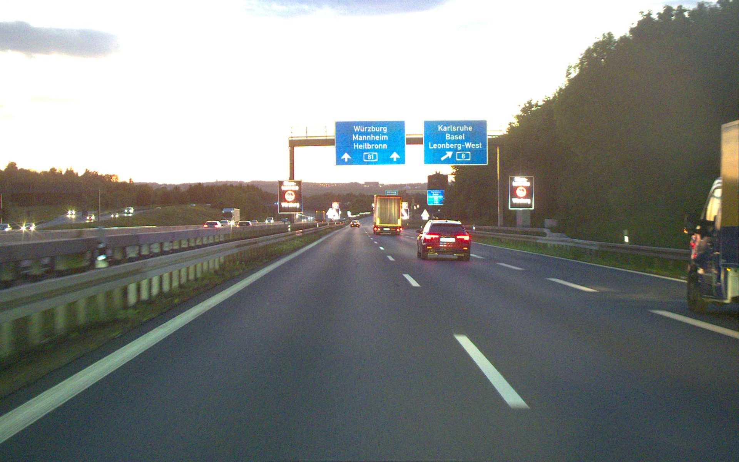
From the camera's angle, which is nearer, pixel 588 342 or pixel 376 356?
pixel 376 356

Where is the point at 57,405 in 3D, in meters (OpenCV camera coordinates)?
(-2.40, 1.37, 10.19)

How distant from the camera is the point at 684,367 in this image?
13361 mm

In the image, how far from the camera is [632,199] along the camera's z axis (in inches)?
2821

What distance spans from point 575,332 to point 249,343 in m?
4.60

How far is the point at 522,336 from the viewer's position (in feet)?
54.2

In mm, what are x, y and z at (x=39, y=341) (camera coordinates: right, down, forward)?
(-3799, 1328, 15290)

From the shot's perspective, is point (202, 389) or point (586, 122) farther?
point (586, 122)

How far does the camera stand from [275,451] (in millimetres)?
8433

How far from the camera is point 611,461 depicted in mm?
8203

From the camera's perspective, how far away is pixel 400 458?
27.3ft

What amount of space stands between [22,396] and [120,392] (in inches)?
31.2

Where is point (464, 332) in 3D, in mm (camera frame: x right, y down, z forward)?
(1265, 1358, 17061)

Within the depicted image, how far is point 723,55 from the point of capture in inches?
2359

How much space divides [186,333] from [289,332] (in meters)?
1.29

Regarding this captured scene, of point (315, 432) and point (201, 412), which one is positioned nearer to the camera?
point (315, 432)

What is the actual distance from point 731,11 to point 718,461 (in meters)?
59.3

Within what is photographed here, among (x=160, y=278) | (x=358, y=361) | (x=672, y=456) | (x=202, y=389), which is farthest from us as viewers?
(x=160, y=278)

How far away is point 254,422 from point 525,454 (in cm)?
216

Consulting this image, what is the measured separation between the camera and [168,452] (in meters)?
8.26

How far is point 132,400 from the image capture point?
1062cm

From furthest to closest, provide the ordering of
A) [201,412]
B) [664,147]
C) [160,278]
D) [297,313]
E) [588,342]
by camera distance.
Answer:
[664,147], [160,278], [297,313], [588,342], [201,412]

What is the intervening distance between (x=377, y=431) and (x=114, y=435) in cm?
178
